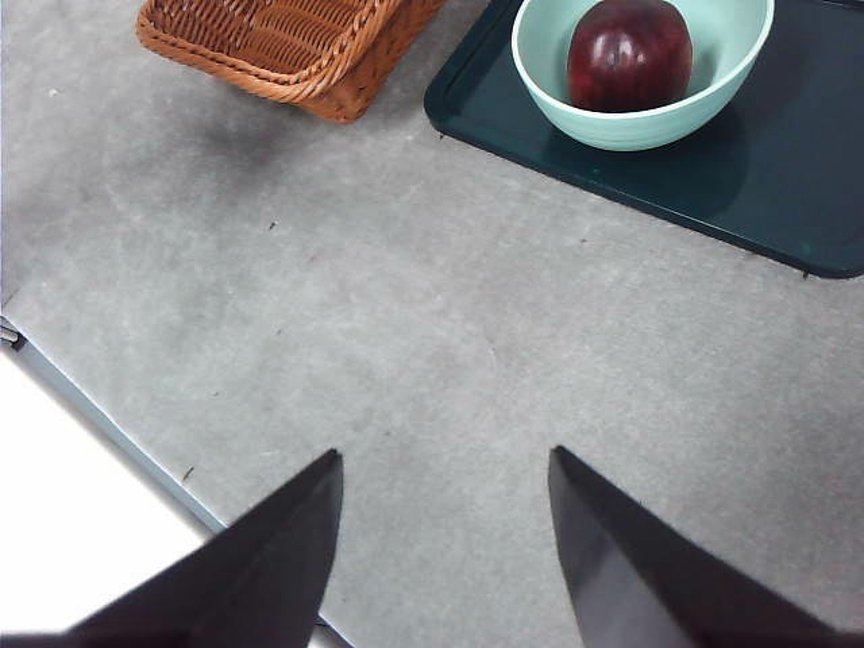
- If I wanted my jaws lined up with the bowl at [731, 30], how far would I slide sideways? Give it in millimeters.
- Right 142 mm
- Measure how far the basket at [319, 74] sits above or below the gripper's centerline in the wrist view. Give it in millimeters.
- Up 77 mm
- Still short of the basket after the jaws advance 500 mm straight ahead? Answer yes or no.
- No
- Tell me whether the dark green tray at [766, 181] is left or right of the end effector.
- Right
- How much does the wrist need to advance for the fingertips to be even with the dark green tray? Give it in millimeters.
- 201 mm
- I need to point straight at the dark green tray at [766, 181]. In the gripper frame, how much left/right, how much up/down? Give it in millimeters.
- Right 158 mm and up 28 mm
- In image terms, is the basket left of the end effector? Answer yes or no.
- Yes
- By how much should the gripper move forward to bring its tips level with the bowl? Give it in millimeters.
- 229 mm
